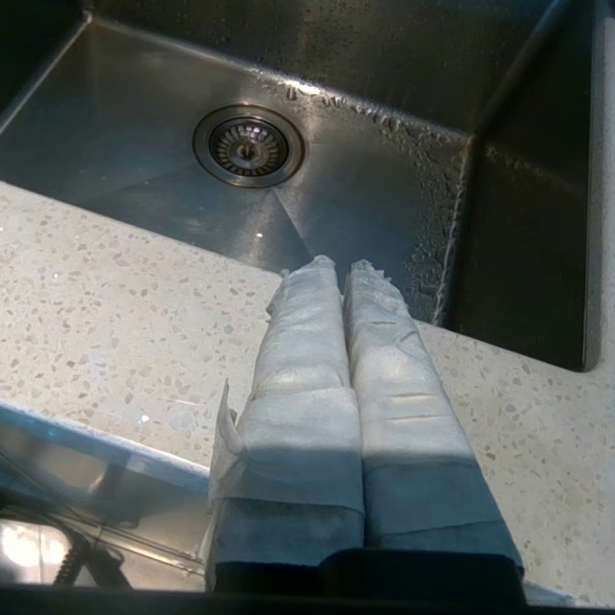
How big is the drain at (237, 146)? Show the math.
Actual size ≈ 11.7 cm
Endpoints: (193, 146), (303, 146)
Apparent size = 303 - 193 = 110 px
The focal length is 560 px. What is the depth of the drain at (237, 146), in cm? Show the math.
Depth = focal length × actual size / apparent size = 560 × 11.7 / 110 = 59.6 cm
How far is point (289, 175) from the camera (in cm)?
58.5
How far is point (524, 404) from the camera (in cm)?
24.4
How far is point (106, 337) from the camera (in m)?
0.235
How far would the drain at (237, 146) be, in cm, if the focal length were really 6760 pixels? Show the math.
Depth = focal length × actual size / apparent size = 6760 × 11.7 / 110 = 719.0 cm
